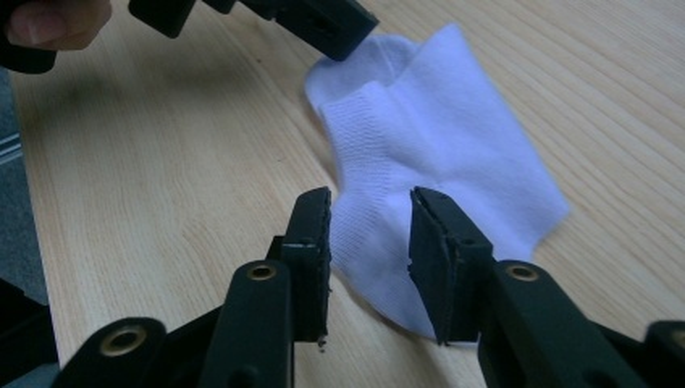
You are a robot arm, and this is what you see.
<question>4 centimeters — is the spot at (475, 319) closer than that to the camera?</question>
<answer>No.</answer>
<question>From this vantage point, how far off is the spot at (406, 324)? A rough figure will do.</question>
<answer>11 centimeters.</answer>
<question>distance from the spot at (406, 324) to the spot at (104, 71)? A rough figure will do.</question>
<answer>19 centimeters.</answer>
